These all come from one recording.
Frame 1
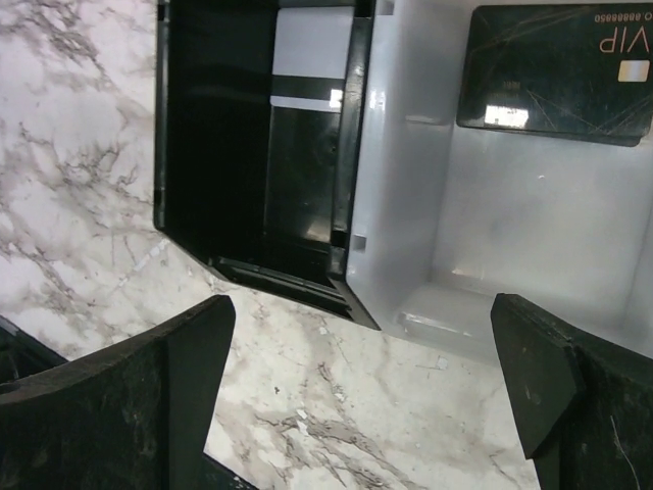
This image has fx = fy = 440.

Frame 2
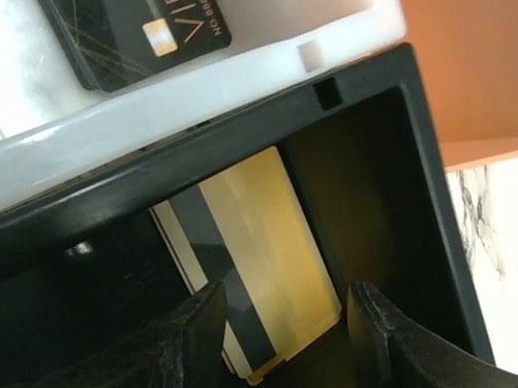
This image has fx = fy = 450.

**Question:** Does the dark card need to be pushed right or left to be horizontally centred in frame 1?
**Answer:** Left.

